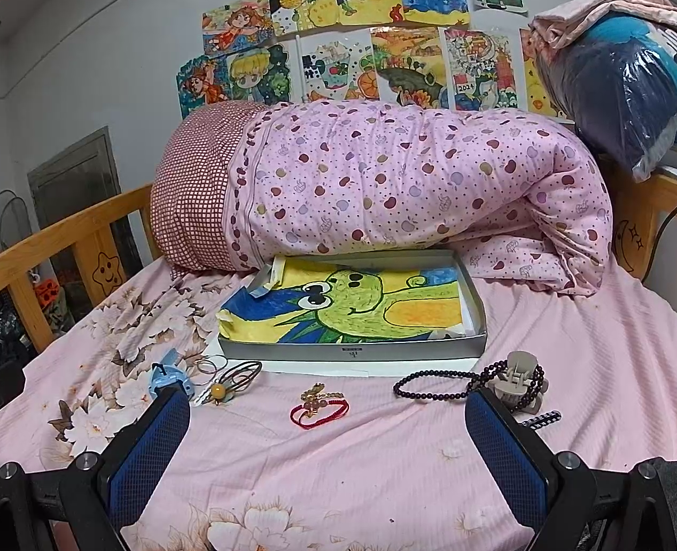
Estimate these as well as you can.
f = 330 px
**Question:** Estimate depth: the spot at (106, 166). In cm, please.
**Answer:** It's about 129.1 centimeters away.

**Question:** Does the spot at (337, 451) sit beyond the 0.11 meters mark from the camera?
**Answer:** Yes

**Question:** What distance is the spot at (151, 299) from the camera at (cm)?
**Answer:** It's about 58.2 centimeters away.

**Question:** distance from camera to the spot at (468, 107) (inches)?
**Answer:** Its depth is about 41.0 inches.

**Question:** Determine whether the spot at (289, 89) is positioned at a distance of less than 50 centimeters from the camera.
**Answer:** No

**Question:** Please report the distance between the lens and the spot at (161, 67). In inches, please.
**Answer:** Approximately 42.2 inches.

